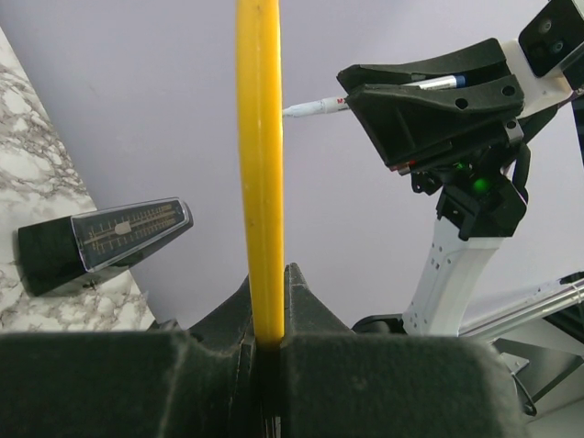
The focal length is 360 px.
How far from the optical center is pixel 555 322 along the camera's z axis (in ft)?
8.838

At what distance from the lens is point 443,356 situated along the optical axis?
3.3cm

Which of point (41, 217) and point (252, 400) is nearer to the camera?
point (252, 400)

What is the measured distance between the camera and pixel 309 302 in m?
0.098

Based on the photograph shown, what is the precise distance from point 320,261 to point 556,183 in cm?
54.0

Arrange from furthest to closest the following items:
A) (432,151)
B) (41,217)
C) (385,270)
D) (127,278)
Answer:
(385,270), (127,278), (41,217), (432,151)

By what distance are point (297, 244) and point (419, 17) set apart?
19.88 inches

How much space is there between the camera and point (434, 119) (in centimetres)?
24.2

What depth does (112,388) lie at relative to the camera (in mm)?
32

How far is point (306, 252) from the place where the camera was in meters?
0.772

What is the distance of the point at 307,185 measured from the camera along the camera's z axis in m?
0.743

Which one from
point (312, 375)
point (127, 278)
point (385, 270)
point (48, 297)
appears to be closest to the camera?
point (312, 375)

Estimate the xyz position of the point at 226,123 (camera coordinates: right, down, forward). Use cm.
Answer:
(-13.0, -18.9, 71.6)

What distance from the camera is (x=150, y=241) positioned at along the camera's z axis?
0.470 m

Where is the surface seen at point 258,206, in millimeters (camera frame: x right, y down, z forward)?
(-6, -2, 67)

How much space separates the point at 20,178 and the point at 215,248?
359mm

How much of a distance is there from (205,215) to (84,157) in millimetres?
256

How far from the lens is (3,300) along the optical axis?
39.7cm

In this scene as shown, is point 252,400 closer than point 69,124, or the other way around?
point 252,400

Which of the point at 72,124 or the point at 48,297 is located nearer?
the point at 48,297

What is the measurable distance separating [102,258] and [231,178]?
333 millimetres

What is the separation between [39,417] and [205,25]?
30.15 inches

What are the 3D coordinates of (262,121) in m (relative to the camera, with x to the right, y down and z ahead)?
(-0.005, -0.017, 0.062)
